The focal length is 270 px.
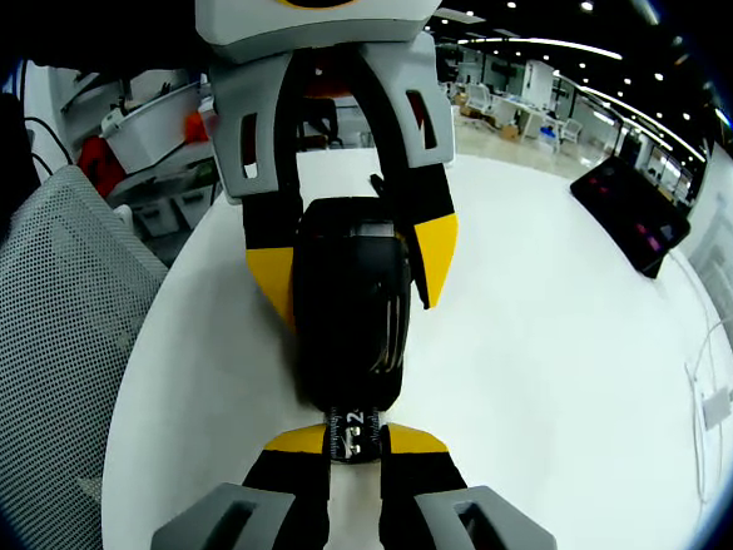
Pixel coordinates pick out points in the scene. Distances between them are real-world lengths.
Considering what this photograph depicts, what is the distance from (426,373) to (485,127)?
4.252 meters

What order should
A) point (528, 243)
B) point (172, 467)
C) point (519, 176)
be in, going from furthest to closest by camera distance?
point (519, 176) → point (528, 243) → point (172, 467)

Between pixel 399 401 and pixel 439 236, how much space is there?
0.091m

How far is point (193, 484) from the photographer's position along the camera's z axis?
3.49 inches

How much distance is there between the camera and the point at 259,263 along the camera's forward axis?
0.115 metres

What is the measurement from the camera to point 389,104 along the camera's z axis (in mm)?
92

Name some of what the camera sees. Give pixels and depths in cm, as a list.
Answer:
- blade (350,429): 10.6 cm

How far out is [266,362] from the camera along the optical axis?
0.494 feet

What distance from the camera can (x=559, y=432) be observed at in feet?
0.366

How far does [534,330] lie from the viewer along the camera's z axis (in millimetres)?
166

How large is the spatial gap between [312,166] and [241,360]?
12.75 inches

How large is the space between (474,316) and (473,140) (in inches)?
124.73

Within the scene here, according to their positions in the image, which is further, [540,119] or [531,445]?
[540,119]

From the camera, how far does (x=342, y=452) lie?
99 millimetres

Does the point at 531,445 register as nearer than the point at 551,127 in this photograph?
Yes

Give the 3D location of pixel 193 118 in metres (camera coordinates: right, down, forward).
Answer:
(-0.742, -0.708, 0.830)

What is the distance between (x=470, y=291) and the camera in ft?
0.624

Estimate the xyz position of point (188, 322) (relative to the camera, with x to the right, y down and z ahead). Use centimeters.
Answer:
(-13.6, 3.5, 16.8)
